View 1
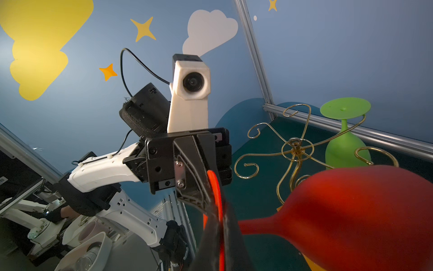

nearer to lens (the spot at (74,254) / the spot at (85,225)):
the spot at (74,254)
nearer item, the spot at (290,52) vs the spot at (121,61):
the spot at (121,61)
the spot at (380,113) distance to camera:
0.494 meters
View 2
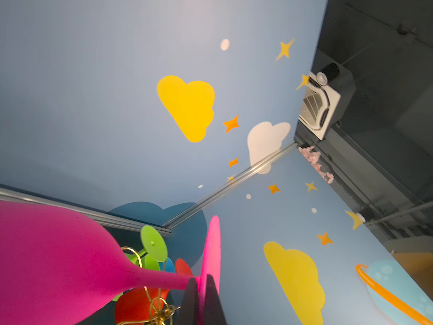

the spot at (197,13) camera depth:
0.356 meters
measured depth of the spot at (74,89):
0.326 meters
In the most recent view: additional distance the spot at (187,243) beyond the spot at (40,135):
0.627 meters
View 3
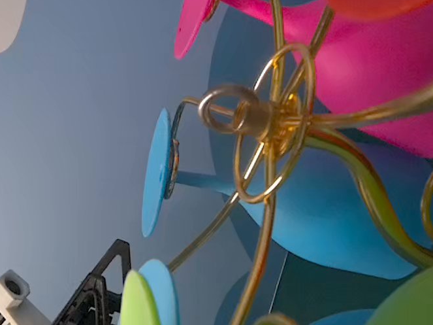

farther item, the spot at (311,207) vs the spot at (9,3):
the spot at (9,3)
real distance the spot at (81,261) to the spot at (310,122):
0.638 meters
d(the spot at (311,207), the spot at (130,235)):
0.518 meters
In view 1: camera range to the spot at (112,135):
0.651 meters
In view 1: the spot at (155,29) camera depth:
0.617 meters
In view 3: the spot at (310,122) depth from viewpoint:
0.159 meters
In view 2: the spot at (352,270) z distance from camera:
0.770 meters
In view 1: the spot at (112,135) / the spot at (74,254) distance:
0.522 meters
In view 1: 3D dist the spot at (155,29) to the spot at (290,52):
0.570 meters
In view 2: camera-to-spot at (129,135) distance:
0.461 meters
